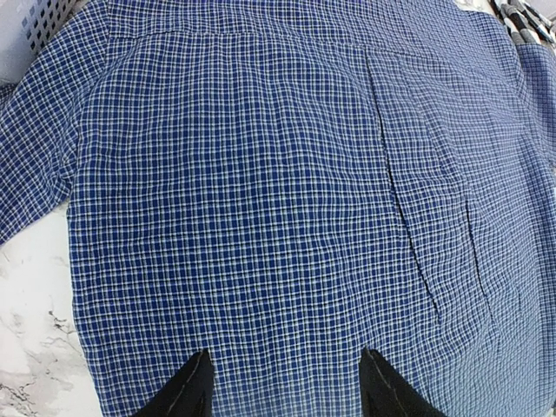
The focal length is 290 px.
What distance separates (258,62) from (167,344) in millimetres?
213

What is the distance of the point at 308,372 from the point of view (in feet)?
0.597

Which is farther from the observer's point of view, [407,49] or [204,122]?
[407,49]

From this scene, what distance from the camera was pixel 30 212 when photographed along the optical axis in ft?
0.504

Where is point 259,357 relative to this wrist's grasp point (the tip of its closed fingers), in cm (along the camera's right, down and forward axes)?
(-1.7, 4.1, 8.4)

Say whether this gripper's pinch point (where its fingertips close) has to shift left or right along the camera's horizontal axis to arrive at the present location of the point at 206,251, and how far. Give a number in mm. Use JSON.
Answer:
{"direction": "left", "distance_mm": 49}

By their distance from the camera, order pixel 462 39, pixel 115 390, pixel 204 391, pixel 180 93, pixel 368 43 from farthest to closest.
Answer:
pixel 462 39
pixel 368 43
pixel 180 93
pixel 115 390
pixel 204 391

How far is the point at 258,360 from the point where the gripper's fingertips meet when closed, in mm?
96

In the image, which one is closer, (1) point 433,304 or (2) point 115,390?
(2) point 115,390

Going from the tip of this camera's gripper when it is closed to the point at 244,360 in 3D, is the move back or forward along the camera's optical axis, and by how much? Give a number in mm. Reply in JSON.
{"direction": "forward", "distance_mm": 82}

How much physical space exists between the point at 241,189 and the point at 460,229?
0.191 meters

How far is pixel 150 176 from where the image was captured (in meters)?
0.176

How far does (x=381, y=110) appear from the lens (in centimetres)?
22.7

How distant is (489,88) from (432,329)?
0.294 metres

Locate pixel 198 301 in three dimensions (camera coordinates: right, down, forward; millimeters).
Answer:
(-53, 54, 173)

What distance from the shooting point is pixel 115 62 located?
17.3 cm

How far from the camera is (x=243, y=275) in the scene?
0.183m

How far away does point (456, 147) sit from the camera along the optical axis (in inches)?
9.54

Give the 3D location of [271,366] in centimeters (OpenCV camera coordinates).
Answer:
(-0.8, 10.1, 17.8)

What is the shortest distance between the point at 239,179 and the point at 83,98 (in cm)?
12.6

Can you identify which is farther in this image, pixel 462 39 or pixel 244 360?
pixel 462 39

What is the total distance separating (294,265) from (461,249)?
15.7 cm

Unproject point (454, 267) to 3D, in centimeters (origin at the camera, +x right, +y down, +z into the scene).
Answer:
(15.0, 4.6, 22.5)

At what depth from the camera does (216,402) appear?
16.6 centimetres

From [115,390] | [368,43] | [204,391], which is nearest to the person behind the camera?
[204,391]

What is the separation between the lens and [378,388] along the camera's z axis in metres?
0.071

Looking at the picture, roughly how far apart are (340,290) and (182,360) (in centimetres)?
11.5
